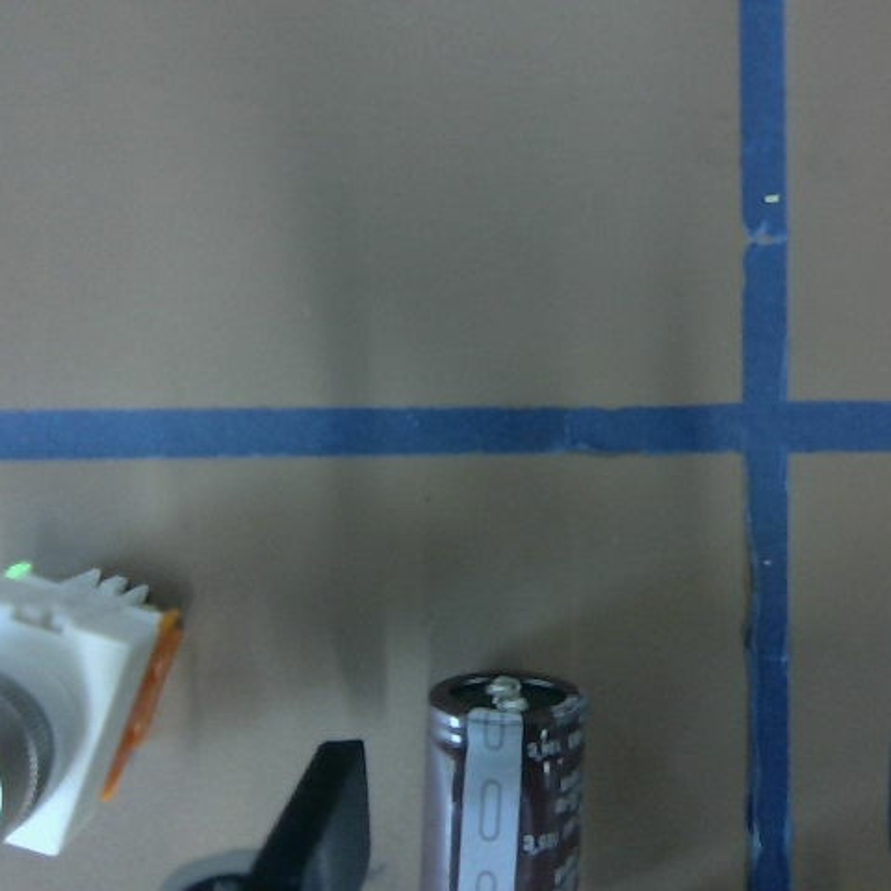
The capacitor lies roughly 2.4 centimetres from the fingertips.
You point straight at the push button after moving 8.7 centimetres left and 2.1 centimetres up.
Relative to the camera, the push button sits at a depth of 12.6 centimetres.
